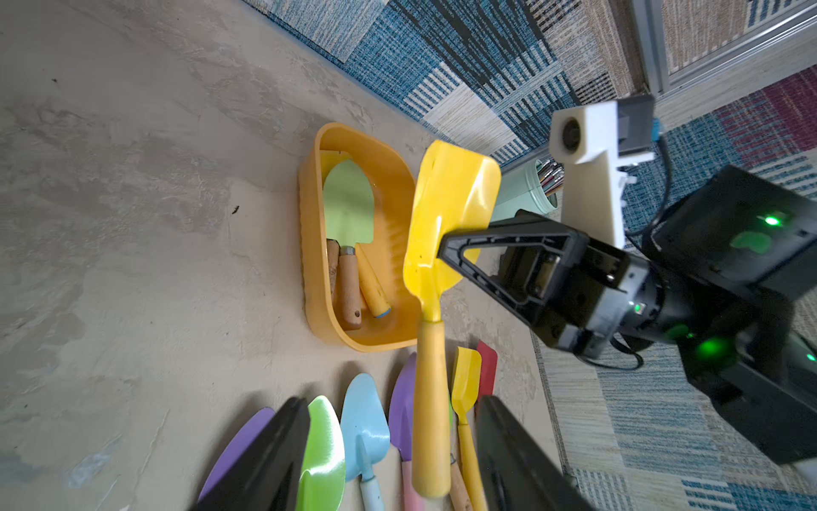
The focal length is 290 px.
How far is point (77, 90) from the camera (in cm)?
22.5
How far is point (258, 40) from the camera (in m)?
0.370
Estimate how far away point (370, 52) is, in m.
0.492
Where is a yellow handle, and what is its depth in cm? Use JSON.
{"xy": [432, 430], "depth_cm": 16.8}
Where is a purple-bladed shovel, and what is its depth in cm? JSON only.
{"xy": [401, 407], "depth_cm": 35.2}
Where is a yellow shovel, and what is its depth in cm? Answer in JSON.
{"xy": [458, 182], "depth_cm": 17.1}
